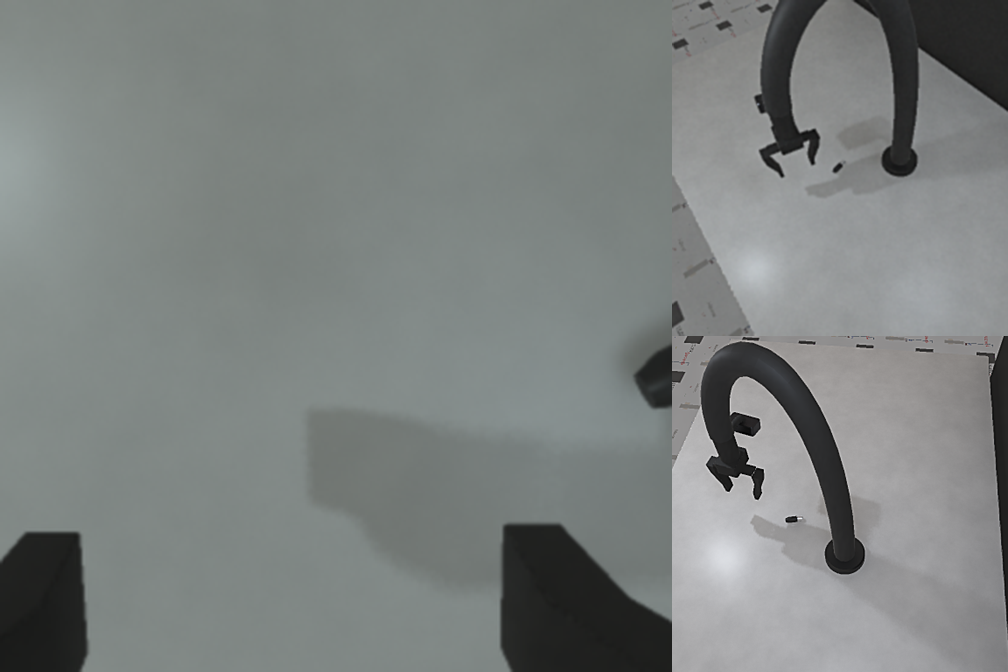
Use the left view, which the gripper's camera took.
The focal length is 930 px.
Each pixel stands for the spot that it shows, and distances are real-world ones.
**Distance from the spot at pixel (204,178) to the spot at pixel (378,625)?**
12.4 centimetres.

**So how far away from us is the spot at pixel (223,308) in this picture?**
22.7 centimetres.

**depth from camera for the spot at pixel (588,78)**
22.2 centimetres.

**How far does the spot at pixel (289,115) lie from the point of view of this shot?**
21.9 centimetres.

